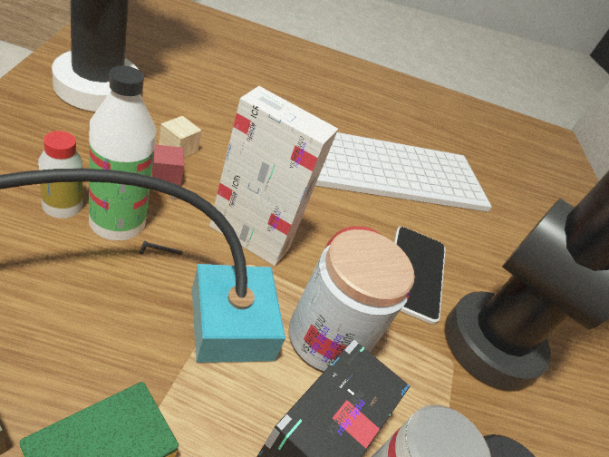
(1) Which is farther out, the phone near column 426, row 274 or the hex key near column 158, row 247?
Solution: The phone.
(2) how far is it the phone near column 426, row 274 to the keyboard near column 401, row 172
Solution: 19.8 cm.
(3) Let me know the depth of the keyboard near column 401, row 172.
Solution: 79.5 cm.
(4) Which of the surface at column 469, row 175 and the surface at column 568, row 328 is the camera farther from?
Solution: The surface at column 469, row 175.
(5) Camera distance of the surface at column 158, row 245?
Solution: 56.7 cm.
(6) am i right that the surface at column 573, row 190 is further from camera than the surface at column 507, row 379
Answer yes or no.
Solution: Yes.
